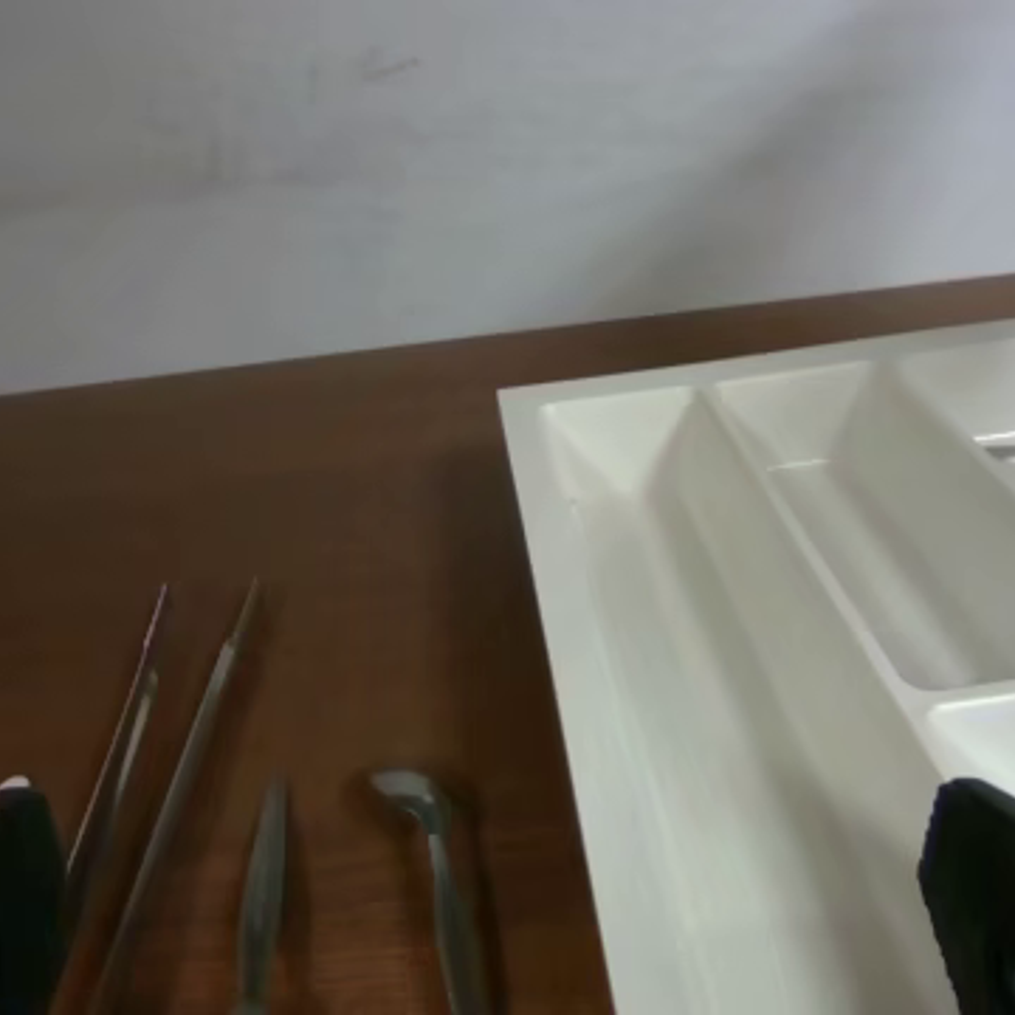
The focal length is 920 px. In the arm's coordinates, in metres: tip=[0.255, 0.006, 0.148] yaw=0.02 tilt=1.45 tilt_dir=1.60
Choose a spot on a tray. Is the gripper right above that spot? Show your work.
Tray: pixel (850, 621)
Going straight down, the gripper lands: below the image
Gap right in the image ≈ 0.096 m
Gap up in the image ≈ 0.154 m
Image right, in the arm's axes = (cos(yaw), sin(yaw)) = (cos(0.02), sin(0.02)) = (1.000, 0.020)
Image up, in the arm's axes = (-sin(yaw), cos(yaw)) = (-0.020, 1.000)
Move = gap right × image right + gap up × image up = 0.096 × (1.000, 0.020) + 0.154 × (-0.020, 1.000) = (0.093, 0.156) m
New position = tip + move = (0.255, 0.006) + (0.093, 0.156) = (0.348, 0.162) m
Distance to move = √(0.093² + 0.156²) = 0.182 m
Lined up (within 0.02 m)? 0.182 ≥ 0.02, so no
